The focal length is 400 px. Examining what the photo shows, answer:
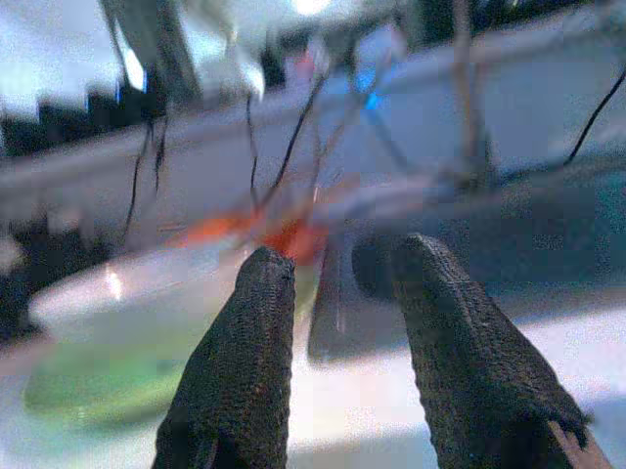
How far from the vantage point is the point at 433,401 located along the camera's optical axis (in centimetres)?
7.5

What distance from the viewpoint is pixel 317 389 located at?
216 mm

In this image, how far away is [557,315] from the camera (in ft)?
0.747

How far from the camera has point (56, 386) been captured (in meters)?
0.258

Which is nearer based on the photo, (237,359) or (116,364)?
(237,359)

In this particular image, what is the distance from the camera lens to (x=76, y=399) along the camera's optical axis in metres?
0.247

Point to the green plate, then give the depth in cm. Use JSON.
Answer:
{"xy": [88, 392], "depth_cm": 24.8}

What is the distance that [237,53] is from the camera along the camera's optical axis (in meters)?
0.693

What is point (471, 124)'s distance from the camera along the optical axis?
615mm

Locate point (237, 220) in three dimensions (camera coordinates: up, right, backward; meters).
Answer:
(0.022, -0.118, -0.589)

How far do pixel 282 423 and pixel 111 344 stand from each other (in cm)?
21.6

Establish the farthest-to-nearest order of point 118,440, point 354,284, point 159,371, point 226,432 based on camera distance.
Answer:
point 354,284, point 159,371, point 118,440, point 226,432

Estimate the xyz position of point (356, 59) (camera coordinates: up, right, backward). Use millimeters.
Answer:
(277, 64, -615)

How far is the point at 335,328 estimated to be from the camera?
0.925ft

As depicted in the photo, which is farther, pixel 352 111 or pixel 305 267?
pixel 352 111

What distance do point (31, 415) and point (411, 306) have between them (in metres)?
0.285

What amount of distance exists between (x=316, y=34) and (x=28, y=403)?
62.5 centimetres

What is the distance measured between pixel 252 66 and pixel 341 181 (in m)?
0.261
